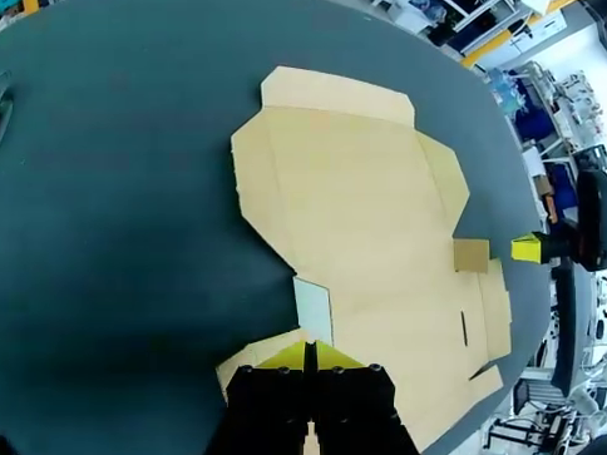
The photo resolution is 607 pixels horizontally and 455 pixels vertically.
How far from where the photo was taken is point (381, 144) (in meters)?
0.25

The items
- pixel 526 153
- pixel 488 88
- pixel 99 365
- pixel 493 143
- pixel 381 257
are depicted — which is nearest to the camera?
pixel 99 365

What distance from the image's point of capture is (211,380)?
0.14 meters

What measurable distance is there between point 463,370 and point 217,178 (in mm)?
320

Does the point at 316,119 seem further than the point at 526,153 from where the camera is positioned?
No

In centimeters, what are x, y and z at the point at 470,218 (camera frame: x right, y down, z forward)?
(21.7, -1.5, 29.5)

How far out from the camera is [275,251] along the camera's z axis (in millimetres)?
183

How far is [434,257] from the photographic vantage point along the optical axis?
9.64 inches

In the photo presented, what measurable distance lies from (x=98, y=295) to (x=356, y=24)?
454 millimetres

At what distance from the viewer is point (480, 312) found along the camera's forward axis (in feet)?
0.87

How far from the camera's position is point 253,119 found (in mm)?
191

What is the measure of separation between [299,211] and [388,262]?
0.295 feet

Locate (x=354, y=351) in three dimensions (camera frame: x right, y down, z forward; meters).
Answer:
(0.039, 0.096, 0.186)

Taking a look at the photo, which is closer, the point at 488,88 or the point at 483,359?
the point at 483,359

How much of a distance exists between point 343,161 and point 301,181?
47mm

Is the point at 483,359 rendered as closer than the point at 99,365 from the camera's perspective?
No

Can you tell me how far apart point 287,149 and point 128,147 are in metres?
0.12

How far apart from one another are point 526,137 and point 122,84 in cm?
451.9

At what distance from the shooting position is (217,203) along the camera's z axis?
175 millimetres

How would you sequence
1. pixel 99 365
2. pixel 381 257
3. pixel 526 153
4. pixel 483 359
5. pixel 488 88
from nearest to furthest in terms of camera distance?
pixel 99 365 < pixel 381 257 < pixel 483 359 < pixel 488 88 < pixel 526 153

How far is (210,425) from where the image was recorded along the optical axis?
0.13m

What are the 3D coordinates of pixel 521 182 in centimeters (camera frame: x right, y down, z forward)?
(48.5, -11.2, 44.1)

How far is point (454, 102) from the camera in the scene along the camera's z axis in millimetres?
371
